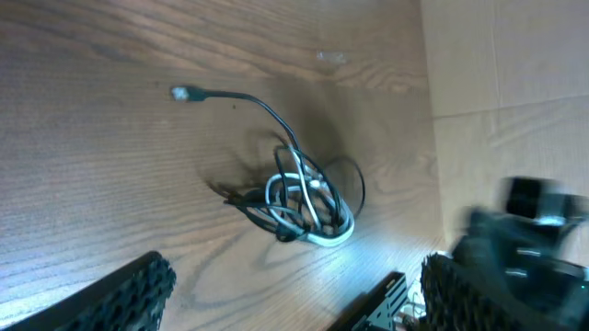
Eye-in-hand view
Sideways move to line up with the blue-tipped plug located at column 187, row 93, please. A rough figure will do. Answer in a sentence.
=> I need to move sideways to line up with the blue-tipped plug located at column 187, row 93, and the move is 0.11 m to the left.
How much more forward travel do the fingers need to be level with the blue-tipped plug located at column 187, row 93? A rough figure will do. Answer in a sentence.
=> Looking down the gripper's axis, the fingertips are behind the blue-tipped plug located at column 187, row 93 by 0.23 m.
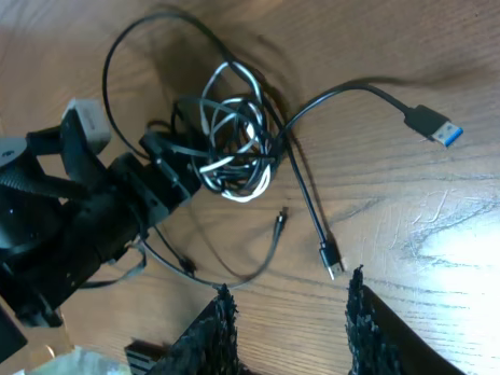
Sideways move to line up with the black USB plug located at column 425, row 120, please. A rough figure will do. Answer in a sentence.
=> I need to move sideways to line up with the black USB plug located at column 425, row 120, and the move is 0.10 m to the right.
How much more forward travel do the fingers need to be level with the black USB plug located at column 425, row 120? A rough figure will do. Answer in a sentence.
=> Looking down the gripper's axis, the fingertips are behind the black USB plug located at column 425, row 120 by 0.17 m.
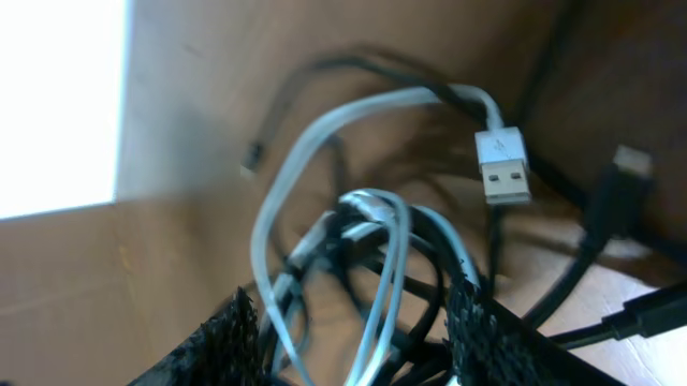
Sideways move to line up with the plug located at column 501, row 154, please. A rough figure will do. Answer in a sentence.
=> I need to move sideways to line up with the plug located at column 501, row 154, and the move is 0.06 m to the right.
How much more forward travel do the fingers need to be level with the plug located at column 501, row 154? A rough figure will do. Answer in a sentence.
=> Looking down the gripper's axis, the fingertips are behind the plug located at column 501, row 154 by 0.04 m.
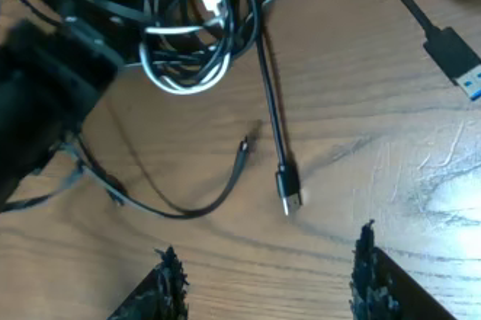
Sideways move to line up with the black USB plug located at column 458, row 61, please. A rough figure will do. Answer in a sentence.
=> I need to move sideways to line up with the black USB plug located at column 458, row 61, and the move is 0.11 m to the right.
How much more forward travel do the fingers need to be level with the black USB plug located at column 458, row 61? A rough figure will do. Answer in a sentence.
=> Looking down the gripper's axis, the fingertips are behind the black USB plug located at column 458, row 61 by 0.16 m.
